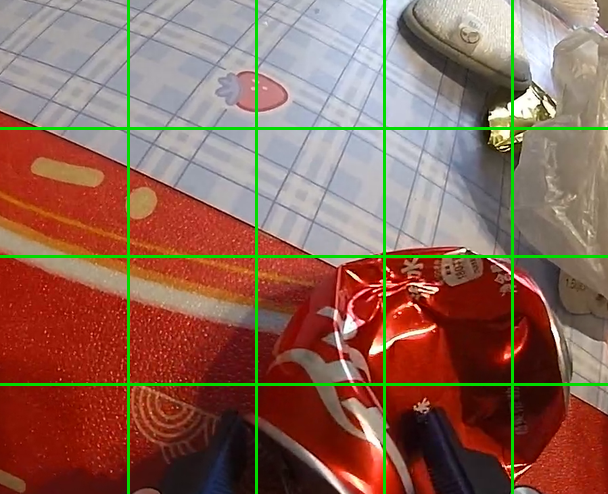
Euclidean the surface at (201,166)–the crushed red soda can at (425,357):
10.3 centimetres
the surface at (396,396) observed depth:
10.4 centimetres
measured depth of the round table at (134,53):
15.9 centimetres
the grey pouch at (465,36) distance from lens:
21.0 centimetres
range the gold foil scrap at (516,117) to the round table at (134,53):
20.5 centimetres
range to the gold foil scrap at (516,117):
21.6 centimetres
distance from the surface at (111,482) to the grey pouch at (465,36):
27.0 centimetres
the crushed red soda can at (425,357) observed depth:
10.9 centimetres
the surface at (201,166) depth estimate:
15.1 centimetres
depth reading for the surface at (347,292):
10.6 centimetres
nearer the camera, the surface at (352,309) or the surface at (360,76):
the surface at (352,309)
